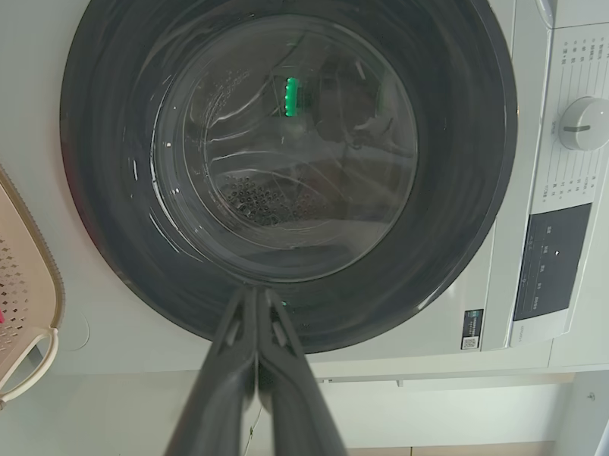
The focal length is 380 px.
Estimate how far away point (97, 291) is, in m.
0.495
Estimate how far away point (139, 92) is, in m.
0.383
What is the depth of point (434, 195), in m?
0.402
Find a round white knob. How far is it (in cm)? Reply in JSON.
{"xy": [588, 123], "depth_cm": 34.4}
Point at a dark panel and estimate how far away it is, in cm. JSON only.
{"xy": [551, 263], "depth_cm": 41.5}
